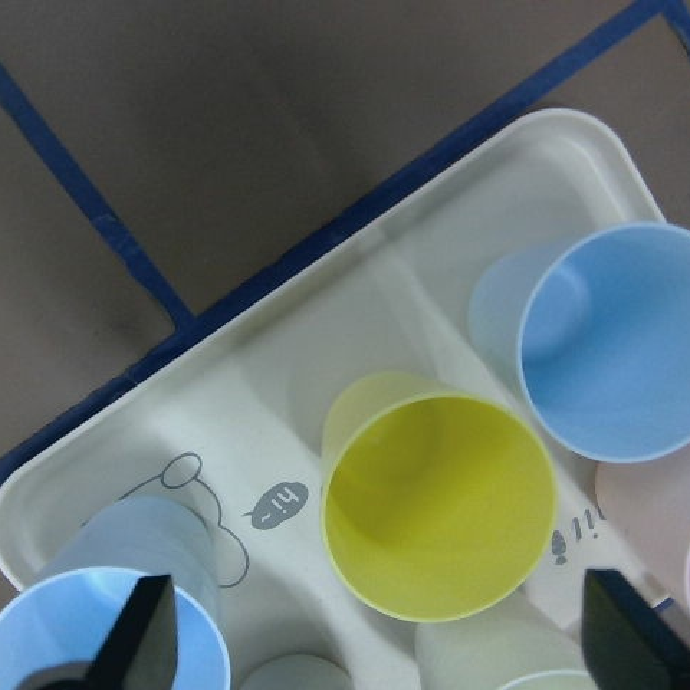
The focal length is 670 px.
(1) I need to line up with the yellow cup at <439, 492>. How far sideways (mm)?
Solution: right by 33 mm
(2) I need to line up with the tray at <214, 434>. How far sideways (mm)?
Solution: left by 59 mm
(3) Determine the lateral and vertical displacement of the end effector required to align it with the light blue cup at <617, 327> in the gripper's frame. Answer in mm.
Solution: right by 101 mm and up by 54 mm
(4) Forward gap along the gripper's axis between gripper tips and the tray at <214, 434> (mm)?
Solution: 120 mm
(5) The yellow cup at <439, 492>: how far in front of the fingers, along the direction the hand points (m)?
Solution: 0.105 m
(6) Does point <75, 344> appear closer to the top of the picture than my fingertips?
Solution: yes
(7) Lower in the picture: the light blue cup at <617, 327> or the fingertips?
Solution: the fingertips
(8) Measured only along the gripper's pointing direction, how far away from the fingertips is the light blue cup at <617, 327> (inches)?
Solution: 4.2 in
